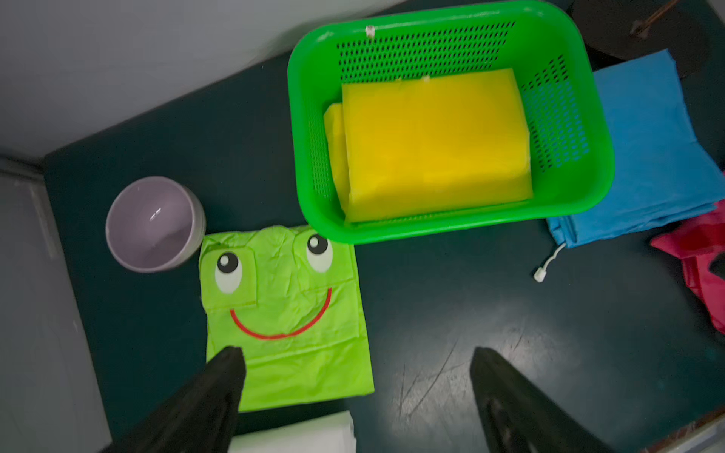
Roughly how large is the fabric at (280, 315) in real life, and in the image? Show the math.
Real span ~ 21.5 cm
Edges: (207, 325), (362, 305)
Span in the image = sqrt((362 - 207)**2 + (325 - 305)**2) = 156 px
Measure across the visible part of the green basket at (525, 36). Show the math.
Real span ~ 36.1 cm
Edges: (293, 141), (599, 98)
Span in the image = sqrt((599 - 293)**2 + (141 - 98)**2) = 309 px
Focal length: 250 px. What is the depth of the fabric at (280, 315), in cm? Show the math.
Distance = focal length * real span / span in the image = 250 * 21.5 / 156 = 34.5 cm
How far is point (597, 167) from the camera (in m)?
0.291
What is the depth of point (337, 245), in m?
0.361
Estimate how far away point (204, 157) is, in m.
0.405
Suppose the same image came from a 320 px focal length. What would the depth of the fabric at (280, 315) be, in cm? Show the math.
Distance = focal length * real span / span in the image = 320 * 21.5 / 156 = 44.1 cm
